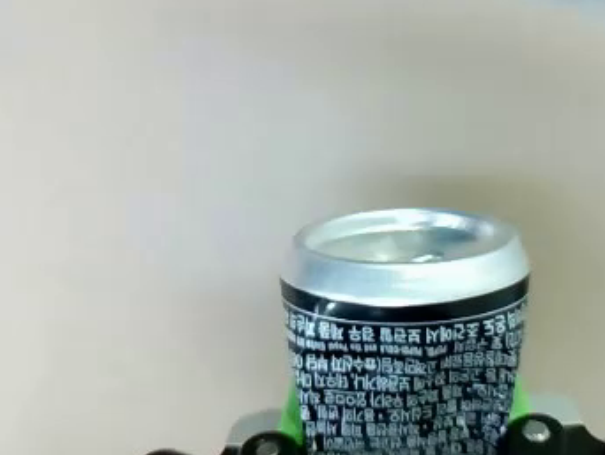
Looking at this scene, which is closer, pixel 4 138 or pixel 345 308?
pixel 345 308

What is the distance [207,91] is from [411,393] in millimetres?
140

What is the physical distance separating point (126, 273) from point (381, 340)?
14.5cm

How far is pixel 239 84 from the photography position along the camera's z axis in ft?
0.69

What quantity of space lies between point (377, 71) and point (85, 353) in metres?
0.15

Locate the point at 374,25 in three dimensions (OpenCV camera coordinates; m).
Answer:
(0.022, -0.066, 0.202)

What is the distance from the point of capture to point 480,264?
104 mm

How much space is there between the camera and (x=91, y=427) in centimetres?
23.3

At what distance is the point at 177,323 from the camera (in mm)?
225

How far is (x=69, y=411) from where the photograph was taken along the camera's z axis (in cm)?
23.4

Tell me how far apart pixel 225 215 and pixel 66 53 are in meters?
0.08

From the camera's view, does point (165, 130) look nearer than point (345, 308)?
No

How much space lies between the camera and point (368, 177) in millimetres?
209

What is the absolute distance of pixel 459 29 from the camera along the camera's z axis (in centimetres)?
19.9

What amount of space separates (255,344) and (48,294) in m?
0.08

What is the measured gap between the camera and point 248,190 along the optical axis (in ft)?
0.71

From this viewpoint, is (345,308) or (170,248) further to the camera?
(170,248)

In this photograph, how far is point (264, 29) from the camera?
0.21m

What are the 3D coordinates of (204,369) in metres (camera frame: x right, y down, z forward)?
(-0.035, 0.050, 0.225)

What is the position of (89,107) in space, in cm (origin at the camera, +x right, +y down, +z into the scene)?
(-7.6, -4.2, 21.9)

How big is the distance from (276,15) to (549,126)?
97 millimetres
